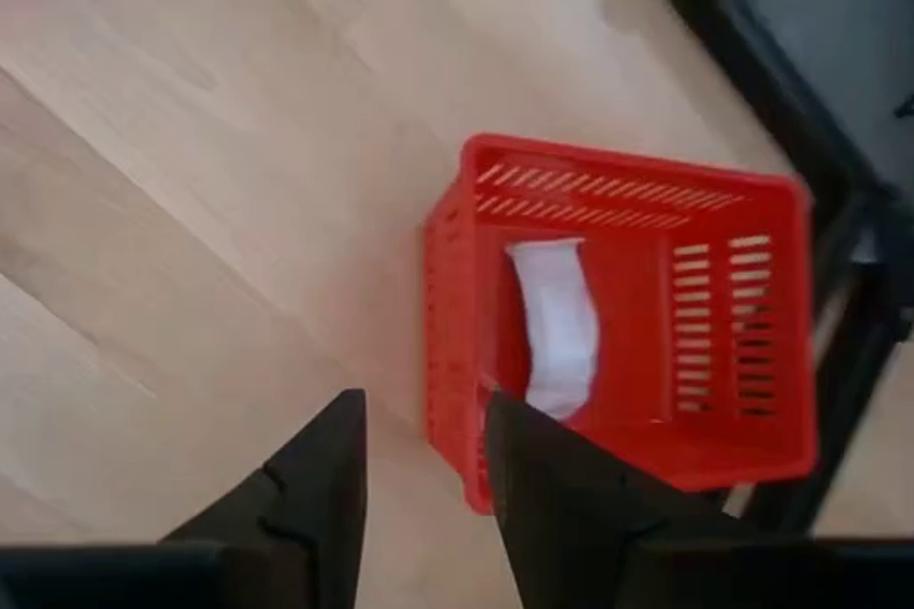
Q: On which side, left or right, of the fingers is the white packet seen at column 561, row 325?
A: right
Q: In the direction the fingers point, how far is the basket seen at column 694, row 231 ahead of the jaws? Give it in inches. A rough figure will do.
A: 6 in
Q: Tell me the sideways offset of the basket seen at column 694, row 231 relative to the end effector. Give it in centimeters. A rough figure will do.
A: 13 cm right
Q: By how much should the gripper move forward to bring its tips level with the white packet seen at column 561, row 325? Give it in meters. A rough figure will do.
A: 0.12 m
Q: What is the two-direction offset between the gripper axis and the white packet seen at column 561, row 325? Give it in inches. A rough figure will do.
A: 2 in right and 1 in down
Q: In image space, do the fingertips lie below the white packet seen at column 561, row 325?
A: yes
